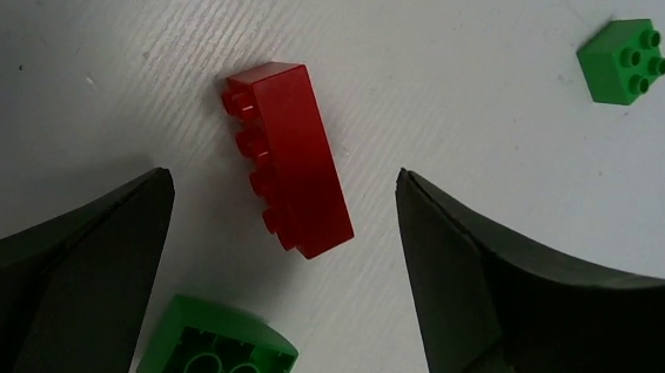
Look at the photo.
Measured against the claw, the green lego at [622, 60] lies right.
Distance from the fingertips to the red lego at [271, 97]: 2.7 cm.
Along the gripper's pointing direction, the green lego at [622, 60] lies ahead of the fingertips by 8.5 cm.
